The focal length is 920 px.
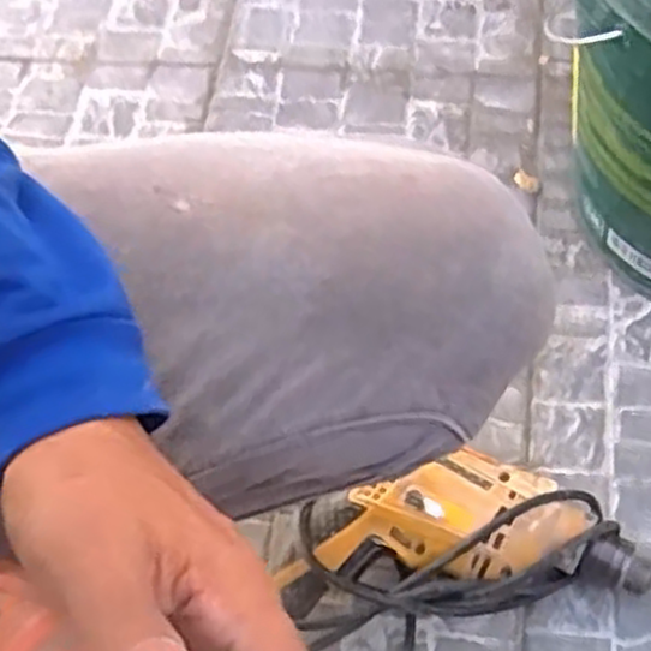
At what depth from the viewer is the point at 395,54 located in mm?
872

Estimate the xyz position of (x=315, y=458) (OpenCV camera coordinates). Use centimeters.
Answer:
(-0.3, 5.6, 39.8)

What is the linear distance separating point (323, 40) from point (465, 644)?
1.830ft

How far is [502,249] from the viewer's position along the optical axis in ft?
1.305

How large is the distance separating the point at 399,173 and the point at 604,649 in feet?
1.277

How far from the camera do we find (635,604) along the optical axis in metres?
0.617

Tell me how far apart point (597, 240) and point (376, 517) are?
293 millimetres

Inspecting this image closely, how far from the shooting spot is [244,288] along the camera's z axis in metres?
0.374

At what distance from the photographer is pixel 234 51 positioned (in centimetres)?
89.5

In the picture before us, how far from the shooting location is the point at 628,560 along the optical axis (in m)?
0.584

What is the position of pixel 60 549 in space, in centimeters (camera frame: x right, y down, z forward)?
(-7.0, 6.0, 26.8)

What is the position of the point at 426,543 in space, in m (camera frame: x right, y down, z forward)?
(0.067, 0.141, 0.603)

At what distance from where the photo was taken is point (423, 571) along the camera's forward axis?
60.2cm

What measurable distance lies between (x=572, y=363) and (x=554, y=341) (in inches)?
0.94

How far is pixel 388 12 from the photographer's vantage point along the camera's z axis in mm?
907

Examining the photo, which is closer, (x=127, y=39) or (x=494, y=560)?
(x=494, y=560)

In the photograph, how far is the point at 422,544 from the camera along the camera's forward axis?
1.986ft

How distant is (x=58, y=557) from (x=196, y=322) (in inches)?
5.03

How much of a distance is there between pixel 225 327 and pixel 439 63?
1.867 feet
